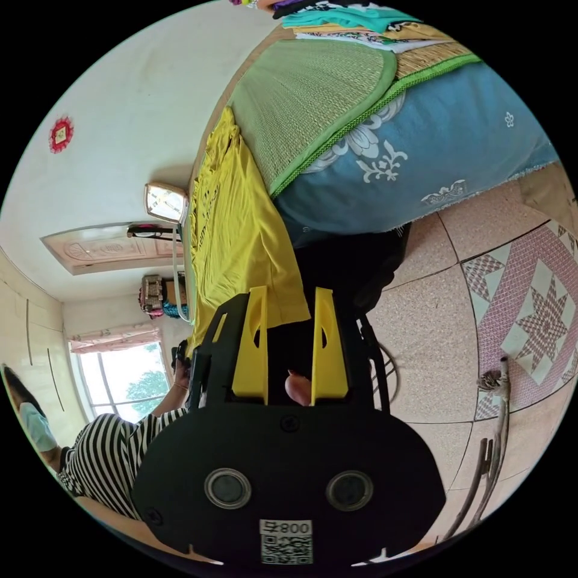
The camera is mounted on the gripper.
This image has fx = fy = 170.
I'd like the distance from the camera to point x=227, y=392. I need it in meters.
That's 0.058 meters.
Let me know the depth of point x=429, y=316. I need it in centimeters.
About 48.0 centimeters from the camera.
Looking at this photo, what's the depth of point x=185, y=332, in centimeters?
267.7 centimeters, roughly.
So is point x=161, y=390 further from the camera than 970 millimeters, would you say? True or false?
true
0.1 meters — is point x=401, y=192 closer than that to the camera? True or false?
false
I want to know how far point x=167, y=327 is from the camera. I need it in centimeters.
It's 248.7 centimeters away.
